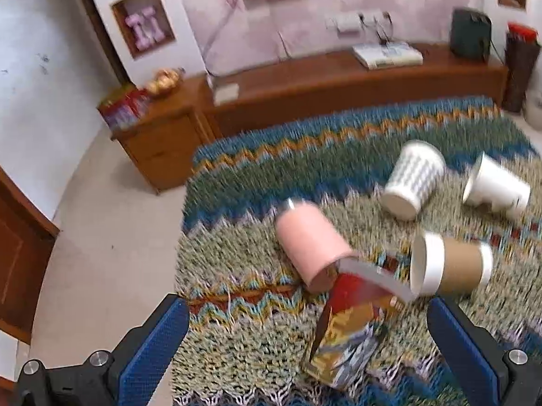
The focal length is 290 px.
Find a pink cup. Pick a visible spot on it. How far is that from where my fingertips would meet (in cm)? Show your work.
Where the fingertips would meet: at (305, 289), depth ≈ 13.1 cm
Pink cup: at (310, 241), depth ≈ 30.5 cm
Ahead = object depth − fingertip depth = 30.5 − 13.1 = 17.4 cm
Right of the fingertips ≈ 0.5 cm
Down from the fingertips ≈ -0.7 cm
Distance = √(ahead² + right² + down²) = √(17.4² + 0.5² + (-0.7)²) = 17.4 cm
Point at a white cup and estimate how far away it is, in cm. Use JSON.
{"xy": [421, 164], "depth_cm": 34.4}
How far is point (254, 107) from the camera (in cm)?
130.6
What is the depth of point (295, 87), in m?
1.26
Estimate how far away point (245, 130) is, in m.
1.40
